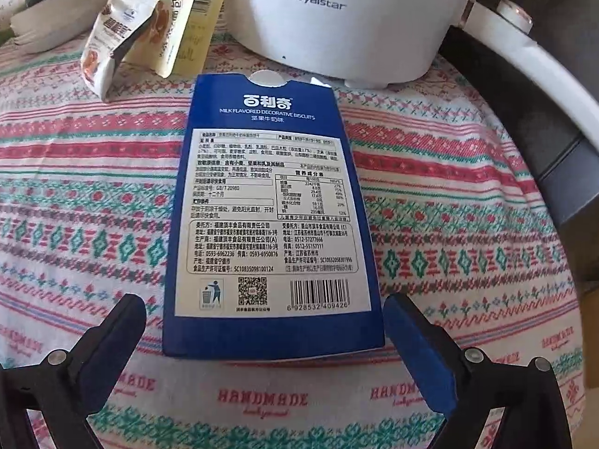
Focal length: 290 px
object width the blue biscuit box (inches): 3.4
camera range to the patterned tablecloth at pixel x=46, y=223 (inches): 5.6
